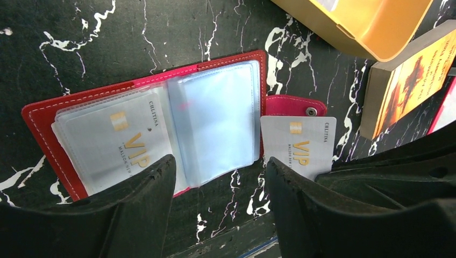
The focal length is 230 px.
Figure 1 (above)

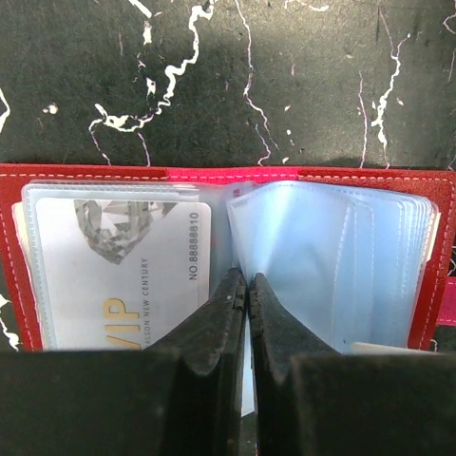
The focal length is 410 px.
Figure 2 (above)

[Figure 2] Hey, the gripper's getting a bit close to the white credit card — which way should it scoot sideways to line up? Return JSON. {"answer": "left"}
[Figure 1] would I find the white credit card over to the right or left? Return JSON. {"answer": "right"}
